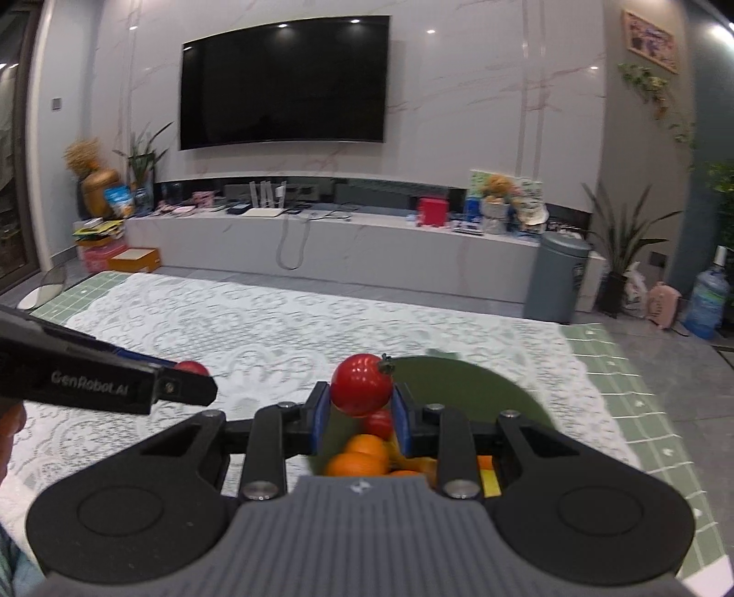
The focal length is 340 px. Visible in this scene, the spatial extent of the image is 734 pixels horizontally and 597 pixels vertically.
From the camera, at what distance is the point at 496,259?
4.985 feet

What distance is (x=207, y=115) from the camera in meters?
1.57

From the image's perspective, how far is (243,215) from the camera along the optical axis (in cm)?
166.3

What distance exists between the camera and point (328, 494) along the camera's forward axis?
55mm

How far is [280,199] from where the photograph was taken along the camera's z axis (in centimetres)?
175.8

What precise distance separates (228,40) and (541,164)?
5.997ft

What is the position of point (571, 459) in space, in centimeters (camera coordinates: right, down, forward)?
(4.6, 3.3, 6.0)

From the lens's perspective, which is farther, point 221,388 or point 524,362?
point 524,362

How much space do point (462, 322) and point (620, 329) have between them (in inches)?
56.85

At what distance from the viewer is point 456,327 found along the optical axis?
53.2 centimetres

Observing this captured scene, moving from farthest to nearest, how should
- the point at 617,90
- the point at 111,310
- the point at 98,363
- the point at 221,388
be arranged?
1. the point at 617,90
2. the point at 111,310
3. the point at 221,388
4. the point at 98,363

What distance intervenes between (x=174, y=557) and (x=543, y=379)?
1.538ft

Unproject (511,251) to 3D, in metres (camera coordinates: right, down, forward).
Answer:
(0.697, -0.271, 1.489)

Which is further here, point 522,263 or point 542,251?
point 522,263

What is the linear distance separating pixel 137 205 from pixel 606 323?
284.6 centimetres

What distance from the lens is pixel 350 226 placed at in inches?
62.09

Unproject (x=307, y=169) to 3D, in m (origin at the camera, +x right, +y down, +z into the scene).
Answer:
(-0.297, -0.753, 1.735)

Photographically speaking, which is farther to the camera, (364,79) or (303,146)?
(303,146)

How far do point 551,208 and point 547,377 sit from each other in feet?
5.10

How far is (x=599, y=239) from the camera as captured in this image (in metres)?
1.55

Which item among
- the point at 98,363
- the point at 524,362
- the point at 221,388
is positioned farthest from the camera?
the point at 524,362

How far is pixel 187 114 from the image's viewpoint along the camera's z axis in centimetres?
157.0

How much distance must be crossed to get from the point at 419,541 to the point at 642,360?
168.8cm
